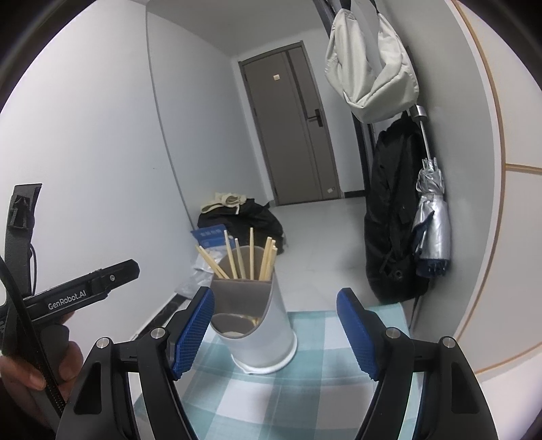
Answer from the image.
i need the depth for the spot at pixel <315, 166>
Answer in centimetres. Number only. 234.5
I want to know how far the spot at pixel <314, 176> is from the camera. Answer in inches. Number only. 94.9
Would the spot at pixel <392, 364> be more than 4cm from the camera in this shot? Yes.
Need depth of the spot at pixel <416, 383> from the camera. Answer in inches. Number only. 7.0
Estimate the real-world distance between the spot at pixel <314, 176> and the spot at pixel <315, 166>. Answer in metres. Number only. 0.131
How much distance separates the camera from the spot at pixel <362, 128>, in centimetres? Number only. 75.6
